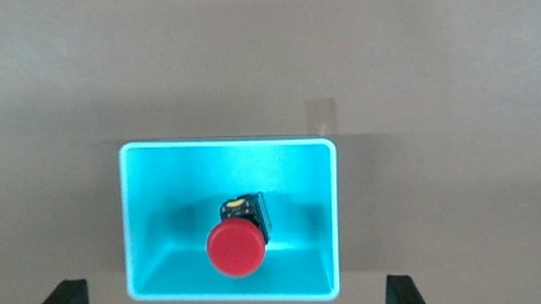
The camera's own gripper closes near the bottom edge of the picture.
> How far is the box at pixel (145, 224) from the end effector fingertips, in cm? No need to be exact.
around 22 centimetres
> How far is the button at pixel (237, 247) from the end effector fingertips, in cm? No need to be exact.
around 17 centimetres
